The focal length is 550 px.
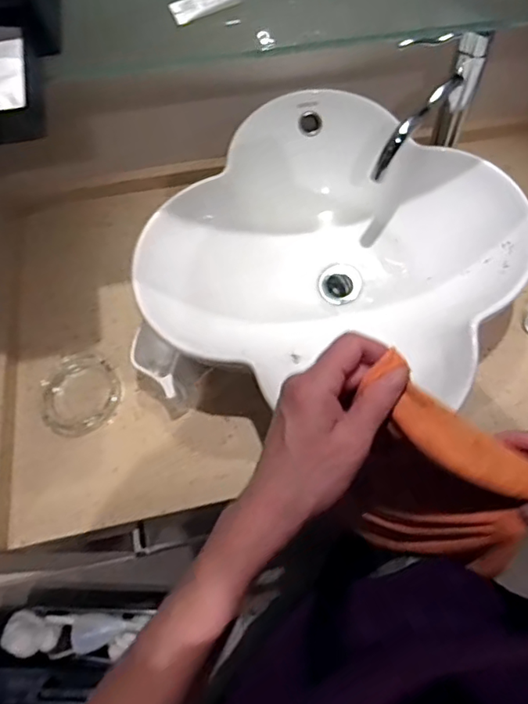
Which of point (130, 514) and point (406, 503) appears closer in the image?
point (406, 503)

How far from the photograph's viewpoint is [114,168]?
0.838 m

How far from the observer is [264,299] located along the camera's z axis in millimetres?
783

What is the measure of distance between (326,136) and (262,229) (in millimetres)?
172

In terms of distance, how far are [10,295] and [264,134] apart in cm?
43.3

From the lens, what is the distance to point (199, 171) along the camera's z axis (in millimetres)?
863

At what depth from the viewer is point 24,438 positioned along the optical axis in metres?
0.827

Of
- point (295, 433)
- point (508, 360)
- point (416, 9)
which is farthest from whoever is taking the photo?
point (508, 360)

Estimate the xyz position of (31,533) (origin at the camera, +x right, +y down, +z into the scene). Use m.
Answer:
(-0.286, 0.218, 0.792)

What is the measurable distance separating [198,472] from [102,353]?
0.226 m

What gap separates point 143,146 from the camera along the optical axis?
82.3 centimetres

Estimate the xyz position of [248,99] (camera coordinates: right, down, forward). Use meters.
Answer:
(-0.025, -0.376, 0.773)

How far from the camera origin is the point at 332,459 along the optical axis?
0.354 m

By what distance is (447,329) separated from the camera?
76.1cm

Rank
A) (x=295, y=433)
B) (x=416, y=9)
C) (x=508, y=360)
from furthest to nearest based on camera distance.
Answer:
(x=508, y=360), (x=416, y=9), (x=295, y=433)

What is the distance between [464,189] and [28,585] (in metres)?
1.271

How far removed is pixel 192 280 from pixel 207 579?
0.449 meters

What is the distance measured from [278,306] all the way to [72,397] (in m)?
0.310

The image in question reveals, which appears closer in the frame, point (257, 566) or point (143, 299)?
point (257, 566)

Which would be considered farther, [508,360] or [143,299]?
[508,360]

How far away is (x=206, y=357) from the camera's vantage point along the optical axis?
2.080 feet

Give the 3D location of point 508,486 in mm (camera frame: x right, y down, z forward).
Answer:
(184, 99, 410)

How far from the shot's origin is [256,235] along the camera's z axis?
0.770 m
